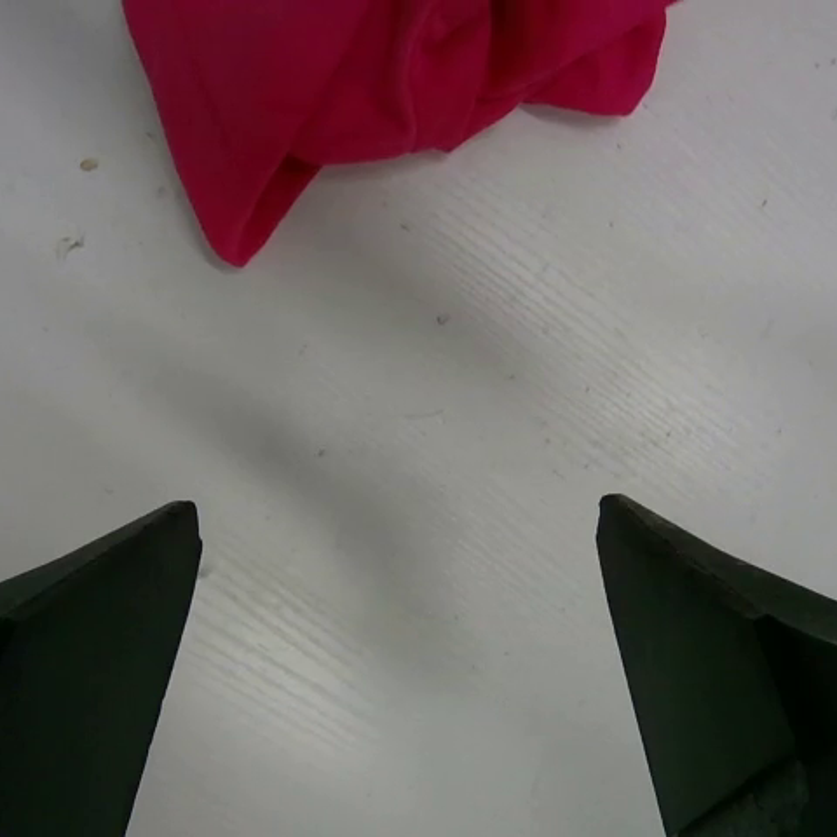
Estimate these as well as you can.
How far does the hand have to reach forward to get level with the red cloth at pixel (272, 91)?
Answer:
About 0.121 m
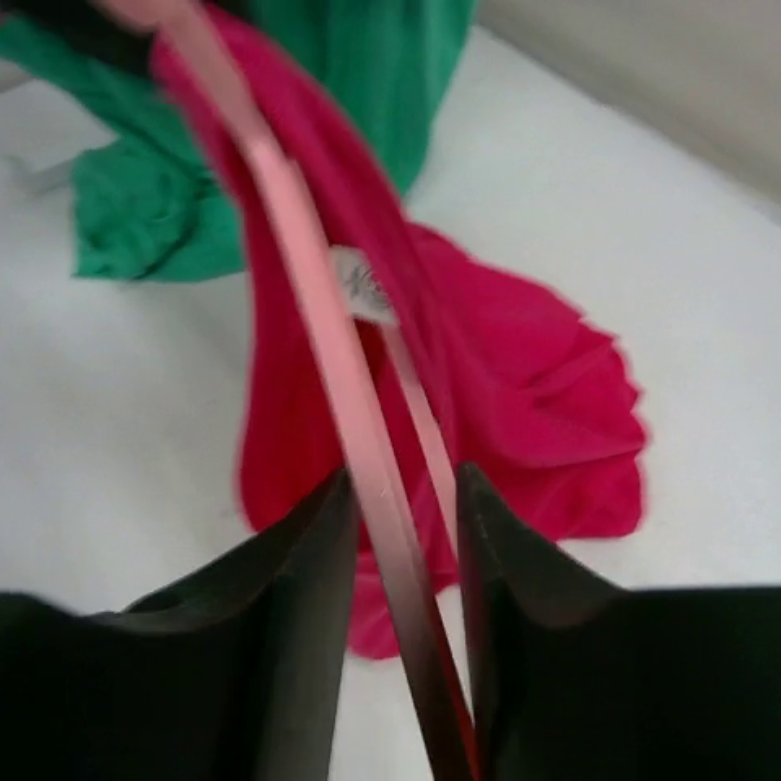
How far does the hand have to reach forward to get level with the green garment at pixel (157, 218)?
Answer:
About 0.352 m
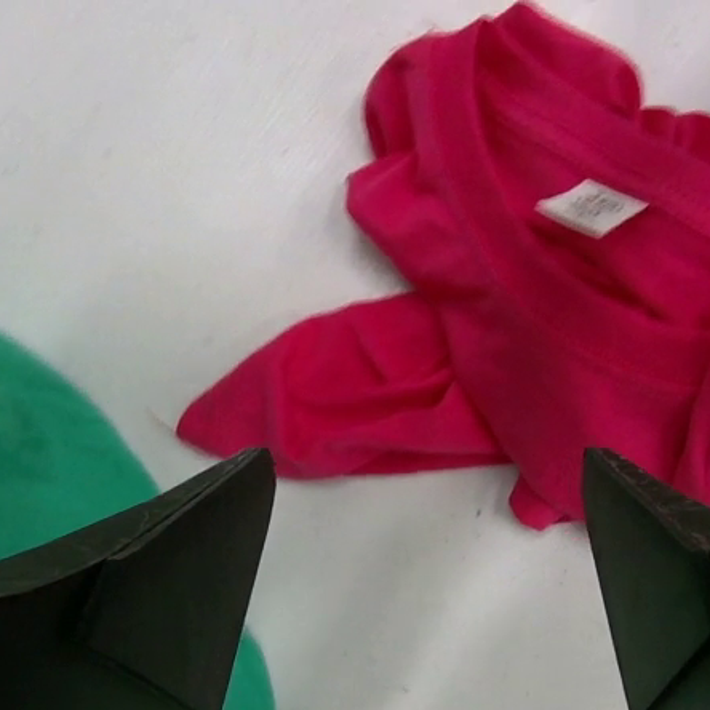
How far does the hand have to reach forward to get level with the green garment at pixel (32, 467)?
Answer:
About 0.069 m
